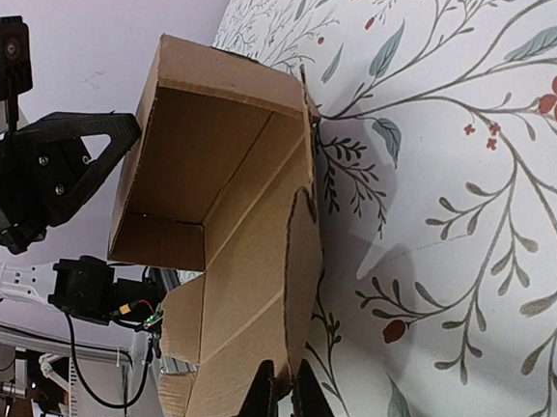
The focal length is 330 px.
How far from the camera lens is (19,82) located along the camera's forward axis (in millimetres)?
156

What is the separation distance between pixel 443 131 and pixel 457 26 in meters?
0.04

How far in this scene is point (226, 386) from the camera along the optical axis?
6.42 inches

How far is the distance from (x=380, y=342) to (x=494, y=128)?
0.08 metres

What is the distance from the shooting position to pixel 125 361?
64.6 centimetres

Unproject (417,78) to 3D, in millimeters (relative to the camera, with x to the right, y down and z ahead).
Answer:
(56, -52, 117)

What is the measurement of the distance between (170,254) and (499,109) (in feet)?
0.79

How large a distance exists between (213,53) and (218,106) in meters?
0.04

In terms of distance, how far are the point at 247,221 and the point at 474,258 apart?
0.463 feet

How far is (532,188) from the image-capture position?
0.234ft

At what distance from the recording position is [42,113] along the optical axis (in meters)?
0.50

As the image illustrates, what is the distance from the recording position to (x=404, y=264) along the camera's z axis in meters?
0.11

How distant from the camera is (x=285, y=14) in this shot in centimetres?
26.6

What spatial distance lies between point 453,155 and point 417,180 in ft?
0.05

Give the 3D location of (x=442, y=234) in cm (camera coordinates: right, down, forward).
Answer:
(5.2, 0.8, 9.6)

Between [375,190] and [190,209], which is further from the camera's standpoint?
[190,209]

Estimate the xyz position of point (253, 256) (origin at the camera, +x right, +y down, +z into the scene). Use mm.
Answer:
(-14, 27, 185)

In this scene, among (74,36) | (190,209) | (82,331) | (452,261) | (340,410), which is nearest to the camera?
(452,261)

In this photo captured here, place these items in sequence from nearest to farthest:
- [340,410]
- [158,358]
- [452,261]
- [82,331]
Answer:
[452,261] → [340,410] → [158,358] → [82,331]

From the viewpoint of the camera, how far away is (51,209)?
175mm

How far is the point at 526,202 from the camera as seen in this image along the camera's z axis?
7.2 centimetres

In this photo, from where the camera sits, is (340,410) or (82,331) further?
(82,331)

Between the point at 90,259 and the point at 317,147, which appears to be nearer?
the point at 317,147
